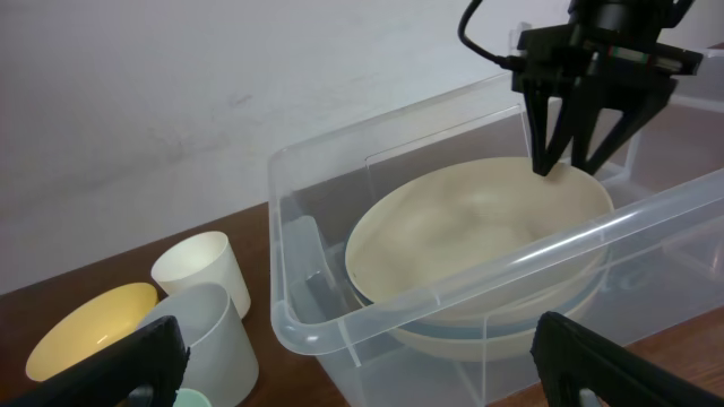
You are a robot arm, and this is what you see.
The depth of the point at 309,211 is 41.4 cm.
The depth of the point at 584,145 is 27.7 cm.
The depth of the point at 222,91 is 53.8 cm.
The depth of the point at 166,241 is 59.6 cm.
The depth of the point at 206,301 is 30.4 cm.
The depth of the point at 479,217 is 36.4 cm.
